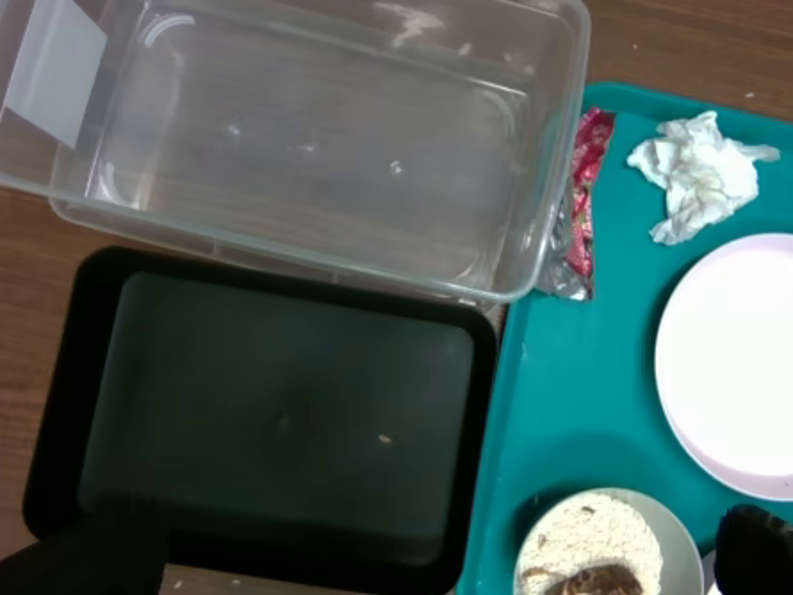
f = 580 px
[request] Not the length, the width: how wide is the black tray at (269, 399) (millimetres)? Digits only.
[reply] 275
